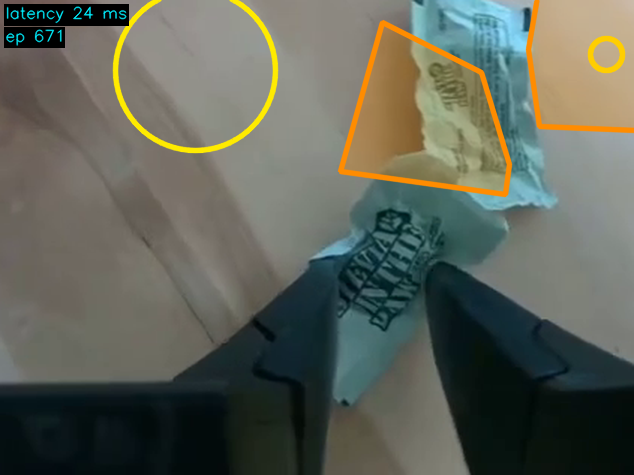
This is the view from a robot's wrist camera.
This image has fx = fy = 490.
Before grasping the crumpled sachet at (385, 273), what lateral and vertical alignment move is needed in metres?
Just 0.002 metres left and 0.007 metres up.
